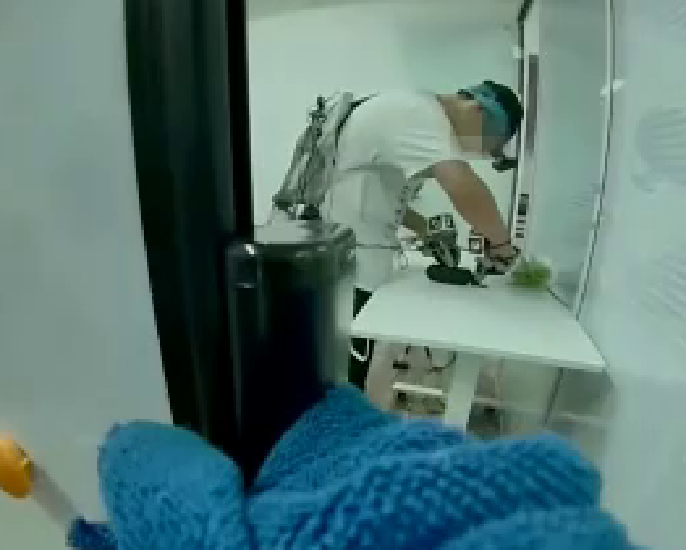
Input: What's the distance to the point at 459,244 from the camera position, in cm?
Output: ~146.3 cm
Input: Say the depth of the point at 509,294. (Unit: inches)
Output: ~51.7 in
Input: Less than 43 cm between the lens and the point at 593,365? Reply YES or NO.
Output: NO
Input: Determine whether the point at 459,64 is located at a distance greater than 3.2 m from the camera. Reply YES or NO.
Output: NO
